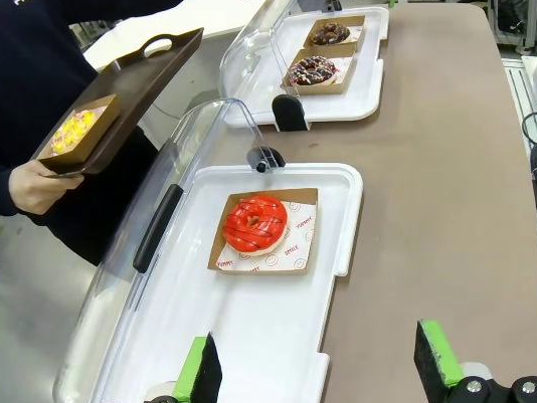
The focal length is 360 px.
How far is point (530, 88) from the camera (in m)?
0.771
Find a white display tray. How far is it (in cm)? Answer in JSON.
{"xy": [265, 320], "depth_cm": 45.0}
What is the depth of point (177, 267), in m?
0.531
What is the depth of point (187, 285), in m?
0.509
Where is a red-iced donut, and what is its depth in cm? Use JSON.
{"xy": [254, 225], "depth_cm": 49.8}
